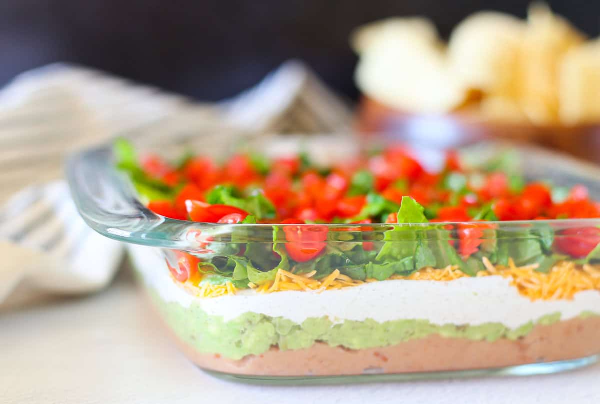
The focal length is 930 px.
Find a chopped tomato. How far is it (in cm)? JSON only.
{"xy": [210, 211], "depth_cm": 39.0}
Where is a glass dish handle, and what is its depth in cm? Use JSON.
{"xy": [117, 203], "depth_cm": 40.4}
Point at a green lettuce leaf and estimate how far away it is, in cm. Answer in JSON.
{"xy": [242, 202], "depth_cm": 40.6}
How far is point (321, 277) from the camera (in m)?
0.36
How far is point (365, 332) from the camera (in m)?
0.37
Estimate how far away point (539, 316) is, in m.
0.38
